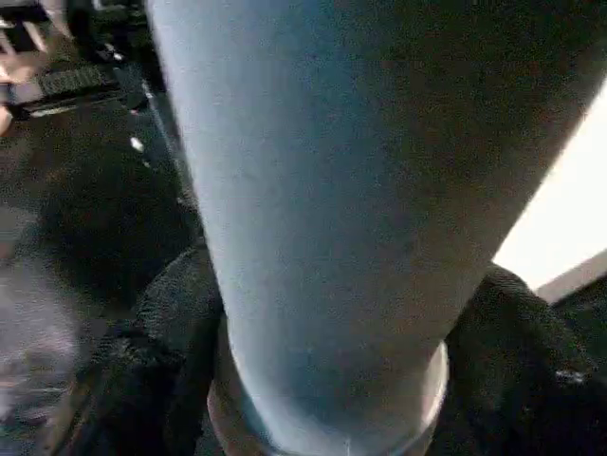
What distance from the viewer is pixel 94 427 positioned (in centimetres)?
5.3

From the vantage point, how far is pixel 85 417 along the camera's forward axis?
5.4cm

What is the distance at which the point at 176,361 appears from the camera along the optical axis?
65 mm

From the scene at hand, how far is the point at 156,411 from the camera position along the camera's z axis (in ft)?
0.198

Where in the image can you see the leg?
(322, 190)
